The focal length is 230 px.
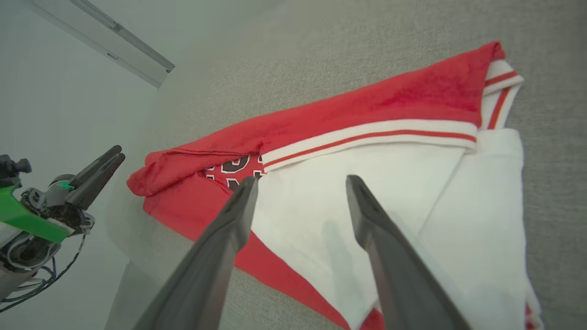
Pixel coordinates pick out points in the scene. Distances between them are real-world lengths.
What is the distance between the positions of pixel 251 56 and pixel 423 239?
320 mm

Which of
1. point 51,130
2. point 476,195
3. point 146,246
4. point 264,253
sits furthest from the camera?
point 51,130

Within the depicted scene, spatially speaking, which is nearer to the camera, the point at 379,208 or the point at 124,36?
the point at 379,208

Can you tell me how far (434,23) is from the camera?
0.553ft

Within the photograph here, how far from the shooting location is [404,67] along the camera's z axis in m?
0.17

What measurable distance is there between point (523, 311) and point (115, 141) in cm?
106.3

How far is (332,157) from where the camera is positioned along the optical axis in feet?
0.55

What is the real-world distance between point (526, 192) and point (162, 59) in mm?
1184

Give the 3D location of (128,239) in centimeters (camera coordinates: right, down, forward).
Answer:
(-31.1, 14.5, 41.3)

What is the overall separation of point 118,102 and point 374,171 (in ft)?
3.33

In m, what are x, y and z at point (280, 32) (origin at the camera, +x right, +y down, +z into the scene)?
(-0.017, -0.182, 0.310)

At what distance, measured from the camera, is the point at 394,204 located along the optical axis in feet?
0.45

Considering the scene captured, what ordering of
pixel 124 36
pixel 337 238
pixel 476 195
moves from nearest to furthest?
pixel 476 195
pixel 337 238
pixel 124 36

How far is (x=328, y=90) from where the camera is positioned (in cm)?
20.9

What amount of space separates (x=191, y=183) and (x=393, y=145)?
0.763ft

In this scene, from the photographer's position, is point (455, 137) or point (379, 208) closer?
point (379, 208)

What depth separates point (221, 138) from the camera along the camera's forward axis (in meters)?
0.24

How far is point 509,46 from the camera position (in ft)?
0.44

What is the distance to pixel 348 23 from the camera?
0.23 m

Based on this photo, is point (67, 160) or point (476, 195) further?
point (67, 160)

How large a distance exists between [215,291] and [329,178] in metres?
0.12

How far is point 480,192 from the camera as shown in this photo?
0.380ft

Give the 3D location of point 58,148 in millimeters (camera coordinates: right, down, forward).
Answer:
(-743, -47, 679)
